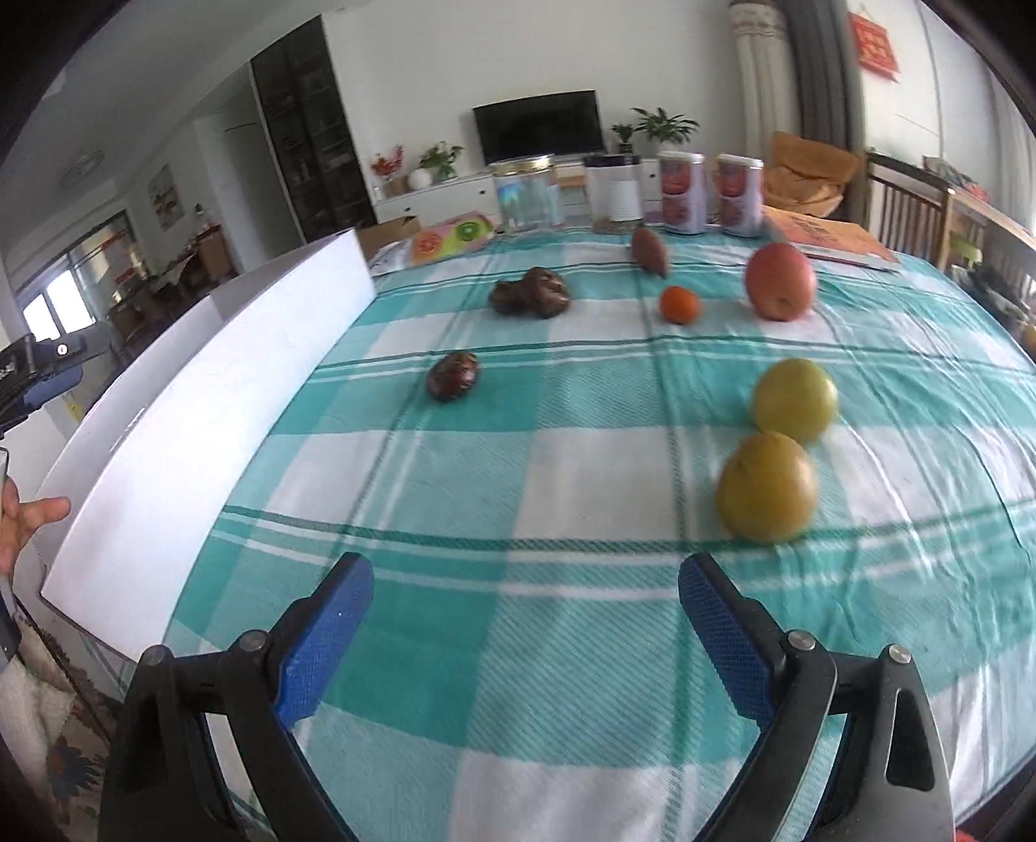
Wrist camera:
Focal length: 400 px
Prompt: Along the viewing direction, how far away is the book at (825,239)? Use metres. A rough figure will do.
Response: 0.38 m from the camera.

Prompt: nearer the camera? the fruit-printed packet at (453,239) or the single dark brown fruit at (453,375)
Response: It looks like the single dark brown fruit is nearer.

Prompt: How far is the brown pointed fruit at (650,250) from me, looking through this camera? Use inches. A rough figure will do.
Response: Looks like 14 in.

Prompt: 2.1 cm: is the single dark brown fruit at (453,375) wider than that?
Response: yes

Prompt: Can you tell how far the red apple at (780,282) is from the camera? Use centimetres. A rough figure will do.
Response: The depth is 25 cm.

